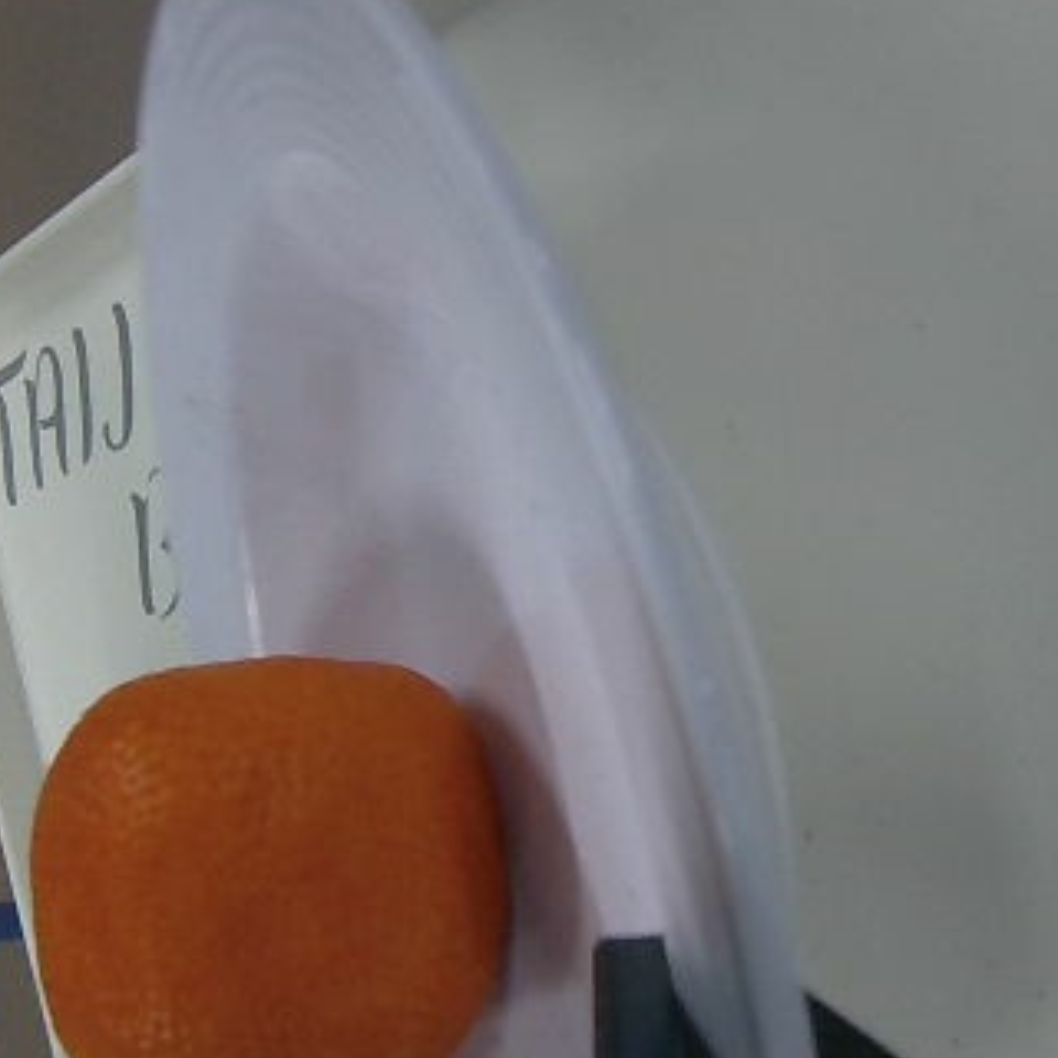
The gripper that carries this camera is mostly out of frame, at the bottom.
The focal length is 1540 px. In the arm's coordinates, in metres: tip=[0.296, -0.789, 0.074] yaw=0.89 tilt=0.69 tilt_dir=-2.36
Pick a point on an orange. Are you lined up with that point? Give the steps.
Orange: at (269, 864)
Going straight down, the gripper lands at: (991, 882)
Gap right in the picture ≈ -0.060 m
Gap up in the picture ≈ 0.011 m
Picture right, in the arm's axes = (cos(yaw), sin(yaw)) = (cos(0.89), sin(0.89)) = (0.629, 0.777)
Picture up, in the arm's axes = (-sin(yaw), cos(yaw)) = (-0.777, 0.629)
Move = gap right × picture right + gap up × picture up = -0.060 × (0.629, 0.777) + 0.011 × (-0.777, 0.629) = (-0.046, -0.040) m
Goal = tip + move = (0.296, -0.789) + (-0.046, -0.040) = (0.250, -0.829) m
Length of the move = √((-0.046)² + (-0.040)²) = 0.061 m
Lined up (within 0.02 m)? 0.061 ≥ 0.02, so no
